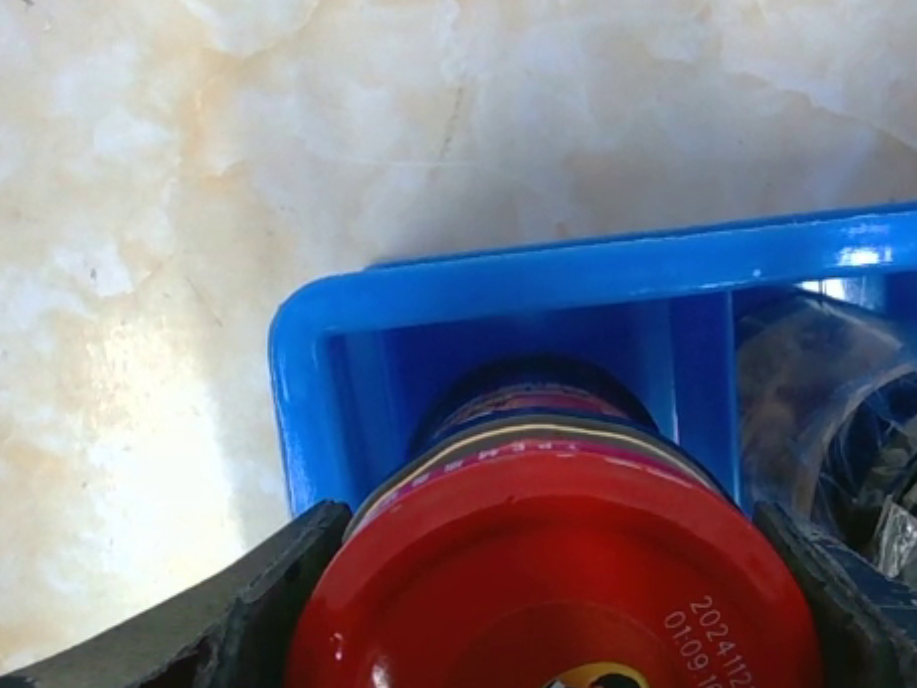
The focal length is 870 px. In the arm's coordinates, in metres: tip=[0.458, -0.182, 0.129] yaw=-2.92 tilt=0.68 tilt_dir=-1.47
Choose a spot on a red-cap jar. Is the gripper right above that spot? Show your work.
Red-cap jar: at (554, 672)
Going straight down, the gripper lands at: (553, 525)
Gap right in the image ≈ -0.005 m
Gap up in the image ≈ -0.002 m
Image right, in the arm's axes = (cos(yaw), sin(yaw)) = (cos(-2.92), sin(-2.92)) = (-0.976, -0.220)
Image up, in the arm's axes = (-sin(yaw), cos(yaw)) = (0.220, -0.976)
Move = gap right × image right + gap up × image up = -0.005 × (-0.976, -0.220) + (-0.002) × (0.220, -0.976) = (0.004, 0.003) m
New position = tip + move = (0.458, -0.182) + (0.004, 0.003) = (0.462, -0.179) m
Distance to move = √(0.004² + 0.003²) = 0.005 m
Lined up (within 0.02 m)? 0.005 < 0.02, so yes
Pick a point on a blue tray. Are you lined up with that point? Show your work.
Blue tray: at (364, 357)
Going straight down, the gripper lands at: (553, 525)
Gap right in the image ≈ -0.034 m
Gap up in the image ≈ 0.025 m
Image right, in the arm's axes = (cos(yaw), sin(yaw)) = (cos(-2.92), sin(-2.92)) = (-0.976, -0.220)
Image up, in the arm's axes = (-sin(yaw), cos(yaw)) = (0.220, -0.976)
Move = gap right × image right + gap up × image up = -0.034 × (-0.976, -0.220) + 0.025 × (0.220, -0.976) = (0.039, -0.017) m
New position = tip + move = (0.458, -0.182) + (0.039, -0.017) = (0.497, -0.199) m
Distance to move = √(0.039² + (-0.017)²) = 0.043 m
Lined up (within 0.02 m)? 0.043 ≥ 0.02, so no
